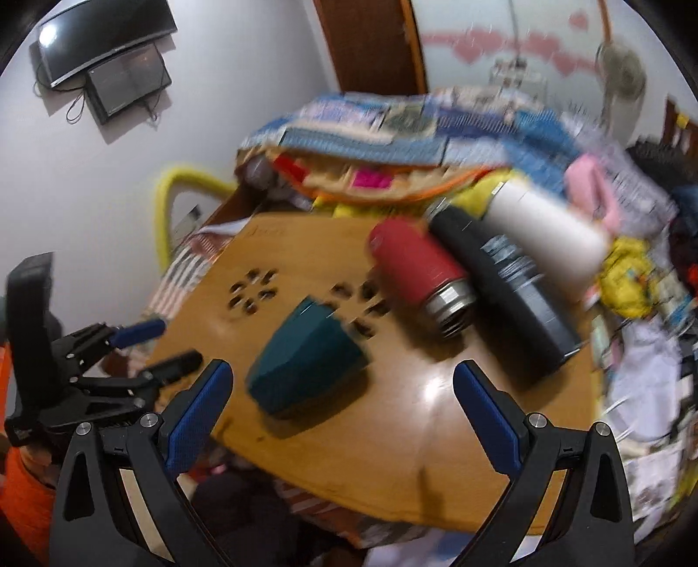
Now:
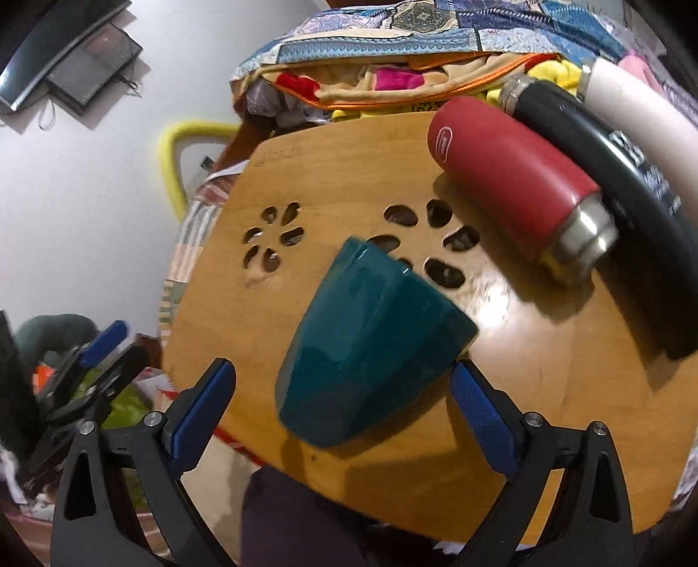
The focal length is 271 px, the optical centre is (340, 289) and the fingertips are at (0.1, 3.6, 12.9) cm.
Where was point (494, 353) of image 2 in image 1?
[385, 377]
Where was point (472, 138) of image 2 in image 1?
[393, 244]
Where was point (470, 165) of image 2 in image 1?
[388, 261]
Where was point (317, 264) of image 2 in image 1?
[281, 314]
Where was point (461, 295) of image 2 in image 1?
[372, 340]
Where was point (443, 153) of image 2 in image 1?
[373, 253]
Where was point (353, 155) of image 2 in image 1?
[319, 242]
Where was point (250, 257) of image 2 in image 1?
[233, 303]
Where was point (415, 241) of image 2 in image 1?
[350, 307]
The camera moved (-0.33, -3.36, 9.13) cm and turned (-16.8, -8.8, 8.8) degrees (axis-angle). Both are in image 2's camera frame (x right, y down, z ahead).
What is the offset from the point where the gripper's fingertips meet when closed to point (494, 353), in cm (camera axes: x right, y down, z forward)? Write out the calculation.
Same point in image 1: (385, 377)
Lens distortion: large, but it has little effect on this depth
Without the rotation = (385, 377) rotated by (16.8, 8.8, -8.8) degrees = (433, 286)
Shift in y = 286 - 353 = -67 px
Pixels from centre = 286 - 289 = -3 px
Depth = (focal length * move down - pixels from centre * move ahead) / shift = (271 * (-3.36) - (-3) * 9.13) / (-67) = (-910.56 - (-27.39)) / (-67) = -883.17 / (-67) = 13.2 cm
Right of the camera: about 8.7 cm
Down from the camera: about 3.6 cm
Offset = (right, down, depth) - fingertips = (8.7, 3.6, 13.2) - (0.1, 3.6, 12.9) = (8.6, 0.0, 0.3) cm
Between the fingers? no
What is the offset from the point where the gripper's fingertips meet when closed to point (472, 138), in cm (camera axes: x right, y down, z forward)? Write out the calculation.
Same point in image 1: (393, 244)
Lens distortion: too large to triangulate
Depth: about 11.5 cm
Right of the camera: about 7.1 cm
Down from the camera: about -8.0 cm
Offset = (right, down, depth) - fingertips = (7.1, -8.0, 11.5) - (0.1, 3.6, 12.9) = (7.0, -11.6, -1.4) cm
Between the fingers? no
